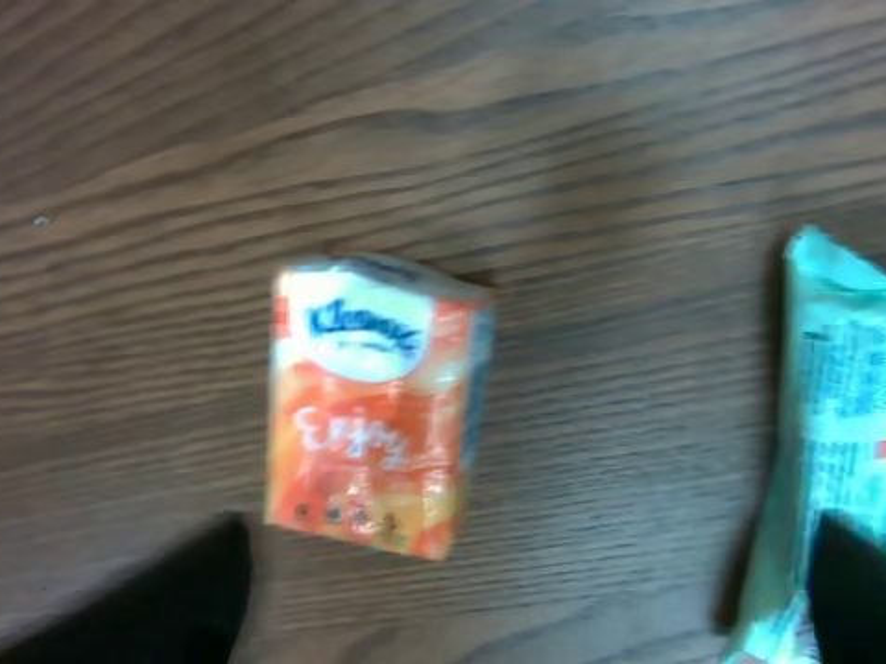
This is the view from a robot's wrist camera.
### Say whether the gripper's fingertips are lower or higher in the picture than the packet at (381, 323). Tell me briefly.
In the picture, the gripper's fingertips appear lower than the packet at (381, 323).

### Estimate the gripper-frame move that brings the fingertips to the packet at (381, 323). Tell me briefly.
Approximately 3.3cm left, 1.0cm up and 6.2cm forward.

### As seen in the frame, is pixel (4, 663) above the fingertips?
No.

